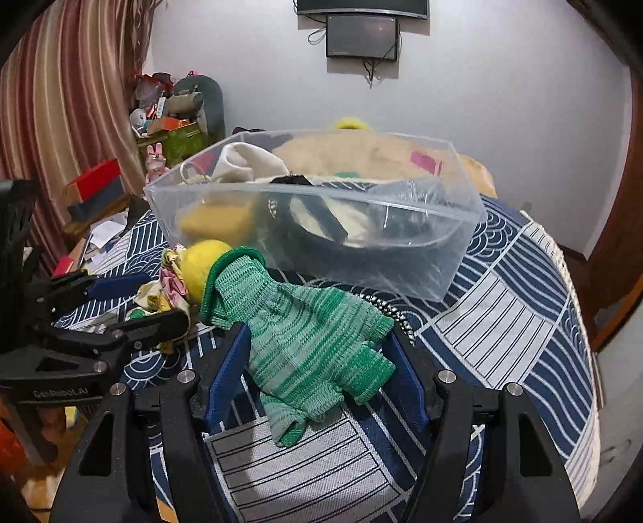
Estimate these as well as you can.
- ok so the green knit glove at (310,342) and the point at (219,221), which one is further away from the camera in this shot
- the point at (219,221)
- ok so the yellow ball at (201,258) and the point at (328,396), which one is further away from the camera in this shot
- the yellow ball at (201,258)
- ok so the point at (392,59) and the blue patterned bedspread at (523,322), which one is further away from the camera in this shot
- the point at (392,59)
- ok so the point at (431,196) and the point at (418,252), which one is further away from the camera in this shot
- the point at (431,196)
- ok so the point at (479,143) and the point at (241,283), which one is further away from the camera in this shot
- the point at (479,143)
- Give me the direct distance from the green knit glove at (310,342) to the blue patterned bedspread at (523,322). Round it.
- It comes to 0.15 metres.
